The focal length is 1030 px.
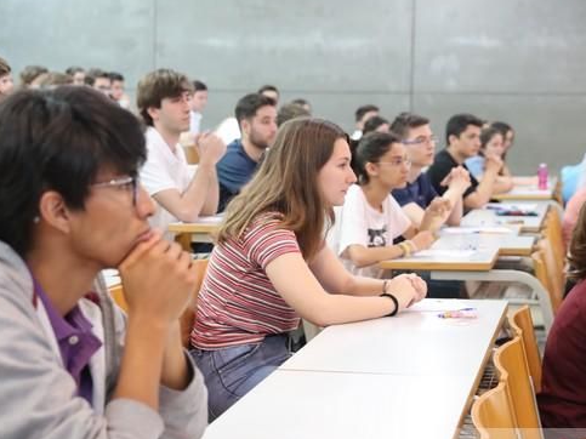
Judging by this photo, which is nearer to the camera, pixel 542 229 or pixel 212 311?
pixel 212 311

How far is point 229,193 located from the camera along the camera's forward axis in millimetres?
6190

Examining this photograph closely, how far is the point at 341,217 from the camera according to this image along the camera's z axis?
14.7 feet

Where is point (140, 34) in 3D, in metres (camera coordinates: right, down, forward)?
(-1.68, -2.04, 11.38)

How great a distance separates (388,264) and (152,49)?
24.8 feet

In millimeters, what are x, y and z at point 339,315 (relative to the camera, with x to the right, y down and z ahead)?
(130, 272, 2908)

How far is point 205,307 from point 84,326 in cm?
166

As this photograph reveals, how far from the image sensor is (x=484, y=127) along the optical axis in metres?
9.06

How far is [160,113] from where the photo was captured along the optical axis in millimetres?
5606

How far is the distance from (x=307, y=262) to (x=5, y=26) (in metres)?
9.19

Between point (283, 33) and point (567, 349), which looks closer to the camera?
point (567, 349)

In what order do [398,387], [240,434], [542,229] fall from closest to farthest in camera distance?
1. [240,434]
2. [398,387]
3. [542,229]

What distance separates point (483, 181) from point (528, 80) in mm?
4077

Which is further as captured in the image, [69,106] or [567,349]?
[567,349]

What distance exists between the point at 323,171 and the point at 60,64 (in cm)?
891

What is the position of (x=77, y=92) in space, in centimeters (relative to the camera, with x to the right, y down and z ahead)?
(-29, -17, 138)

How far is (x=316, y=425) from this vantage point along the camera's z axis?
1969mm

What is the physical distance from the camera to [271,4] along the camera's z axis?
11145 mm

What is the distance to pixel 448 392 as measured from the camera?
223 cm

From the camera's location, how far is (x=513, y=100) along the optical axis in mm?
10797

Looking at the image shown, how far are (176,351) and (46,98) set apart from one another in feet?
1.53

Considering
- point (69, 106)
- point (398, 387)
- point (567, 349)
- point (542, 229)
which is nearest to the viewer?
point (69, 106)

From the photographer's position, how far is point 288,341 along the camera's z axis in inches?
126
